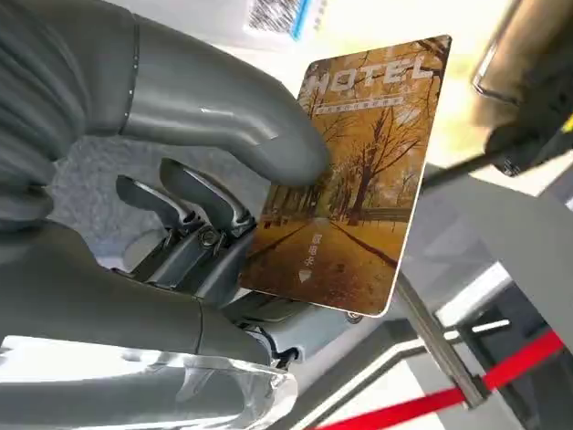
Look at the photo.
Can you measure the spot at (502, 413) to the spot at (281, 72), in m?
Best guess: 3.327 m.
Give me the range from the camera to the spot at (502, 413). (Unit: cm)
The depth is 271.0 cm.
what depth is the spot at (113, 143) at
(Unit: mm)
Its depth is about 1171 mm.
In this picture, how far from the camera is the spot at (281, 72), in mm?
It's roughly 200 mm from the lens.
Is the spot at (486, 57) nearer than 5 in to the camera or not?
no
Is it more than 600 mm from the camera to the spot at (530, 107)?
no
